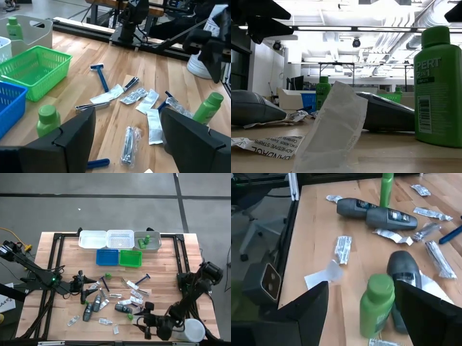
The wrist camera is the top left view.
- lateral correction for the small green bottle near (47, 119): Left.
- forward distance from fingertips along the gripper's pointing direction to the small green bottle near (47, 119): 84 mm.
